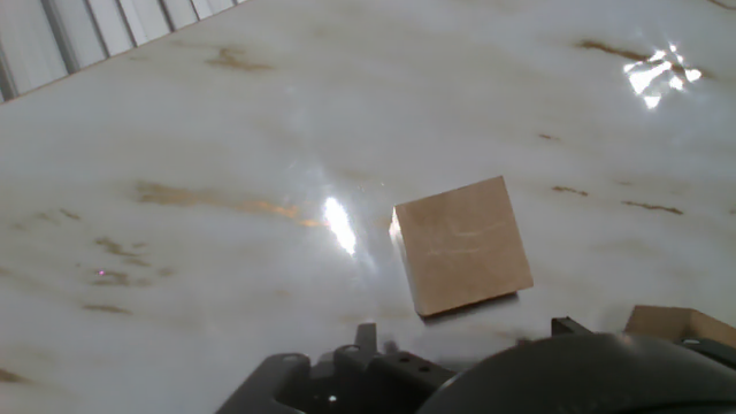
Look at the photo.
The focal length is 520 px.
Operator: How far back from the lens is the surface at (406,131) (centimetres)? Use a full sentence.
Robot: The estimated depth of the surface at (406,131) from the camera is 33.5 centimeters.
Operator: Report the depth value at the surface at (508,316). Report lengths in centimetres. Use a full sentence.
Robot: Along the camera's viewing axis, the surface at (508,316) is 31.8 centimeters out.
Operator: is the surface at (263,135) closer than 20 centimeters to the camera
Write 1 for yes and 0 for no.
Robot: 0
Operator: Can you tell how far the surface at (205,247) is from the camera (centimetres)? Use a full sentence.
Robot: From where the picture was taken, the surface at (205,247) is about 32.5 centimeters away.
